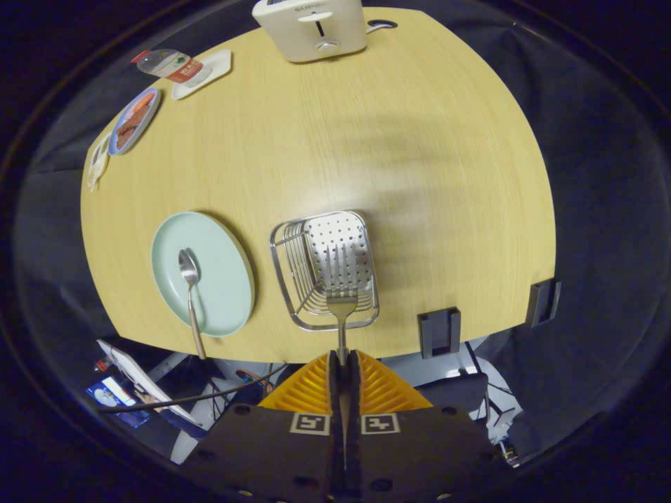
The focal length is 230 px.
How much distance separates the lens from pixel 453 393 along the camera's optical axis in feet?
1.845

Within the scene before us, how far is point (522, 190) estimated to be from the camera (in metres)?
0.212

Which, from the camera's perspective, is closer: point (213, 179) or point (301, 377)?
point (301, 377)

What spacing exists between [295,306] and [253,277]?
0.230 ft

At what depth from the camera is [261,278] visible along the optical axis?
0.279 metres

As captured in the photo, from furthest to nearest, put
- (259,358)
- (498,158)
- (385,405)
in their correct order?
(259,358), (498,158), (385,405)

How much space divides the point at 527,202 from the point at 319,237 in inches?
11.23

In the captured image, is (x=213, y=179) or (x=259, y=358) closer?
(x=213, y=179)

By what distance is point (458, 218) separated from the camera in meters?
0.233

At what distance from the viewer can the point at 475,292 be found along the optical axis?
24.4cm

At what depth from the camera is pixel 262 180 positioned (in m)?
0.254

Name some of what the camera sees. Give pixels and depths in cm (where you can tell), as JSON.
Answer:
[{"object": "pale green plate", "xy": [224, 279], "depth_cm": 28.6}, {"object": "bottle", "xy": [169, 65]}, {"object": "wire cutlery holder", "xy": [323, 269]}, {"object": "blue-rimmed dish", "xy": [134, 120]}, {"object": "small white tray", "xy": [218, 66]}, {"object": "wooden table", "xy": [384, 140], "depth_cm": 22.7}]

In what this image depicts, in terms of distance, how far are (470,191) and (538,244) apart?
0.145 metres

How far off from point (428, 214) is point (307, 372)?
0.217 m

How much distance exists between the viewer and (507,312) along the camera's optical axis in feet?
0.793

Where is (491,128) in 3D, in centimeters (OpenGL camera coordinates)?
(20.6, 19.6, -20.1)

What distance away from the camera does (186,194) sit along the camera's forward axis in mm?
271

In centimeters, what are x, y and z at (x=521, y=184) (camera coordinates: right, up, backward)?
(24.7, 10.6, -21.1)
